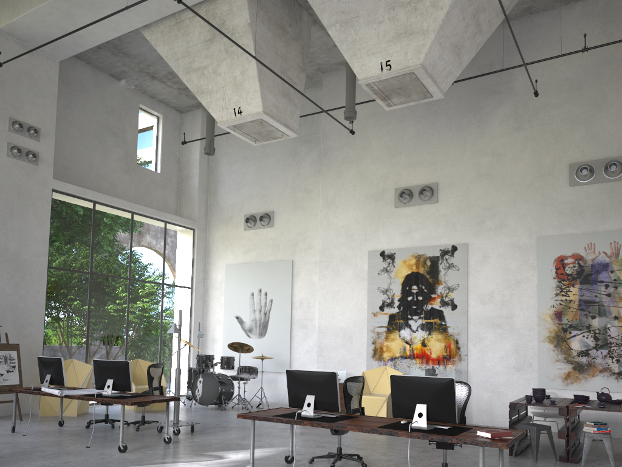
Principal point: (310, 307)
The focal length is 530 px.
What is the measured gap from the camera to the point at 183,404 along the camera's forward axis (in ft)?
44.4

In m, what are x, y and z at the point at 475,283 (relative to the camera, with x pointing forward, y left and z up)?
(11.38, -3.50, 0.53)

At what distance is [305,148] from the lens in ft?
47.4

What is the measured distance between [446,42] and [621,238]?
16.2 feet

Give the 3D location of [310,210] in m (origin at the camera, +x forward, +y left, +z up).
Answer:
(14.22, 0.02, 2.60)

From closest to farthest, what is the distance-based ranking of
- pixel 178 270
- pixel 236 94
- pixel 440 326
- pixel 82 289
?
1. pixel 236 94
2. pixel 440 326
3. pixel 82 289
4. pixel 178 270

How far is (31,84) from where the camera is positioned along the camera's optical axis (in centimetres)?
1145

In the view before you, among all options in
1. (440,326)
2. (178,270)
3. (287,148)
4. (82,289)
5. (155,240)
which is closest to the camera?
(440,326)

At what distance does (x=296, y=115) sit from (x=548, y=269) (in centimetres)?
591

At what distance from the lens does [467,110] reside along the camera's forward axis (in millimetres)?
11736

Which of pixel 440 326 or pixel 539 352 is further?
pixel 440 326

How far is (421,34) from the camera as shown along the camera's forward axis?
8199 millimetres

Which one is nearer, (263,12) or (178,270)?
(263,12)

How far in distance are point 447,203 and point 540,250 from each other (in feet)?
7.42

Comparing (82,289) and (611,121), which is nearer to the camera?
(611,121)

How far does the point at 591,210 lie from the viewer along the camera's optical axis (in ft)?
33.9

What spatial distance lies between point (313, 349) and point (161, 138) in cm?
770

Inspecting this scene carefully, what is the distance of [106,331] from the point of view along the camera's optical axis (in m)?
30.1

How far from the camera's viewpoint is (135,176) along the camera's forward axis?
14.8 metres

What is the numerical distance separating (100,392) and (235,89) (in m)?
5.98

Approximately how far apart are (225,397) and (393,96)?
7.76m

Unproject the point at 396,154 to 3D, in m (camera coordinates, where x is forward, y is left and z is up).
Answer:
(12.54, -2.02, 3.59)

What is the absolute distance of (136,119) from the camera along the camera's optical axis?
48.7 ft
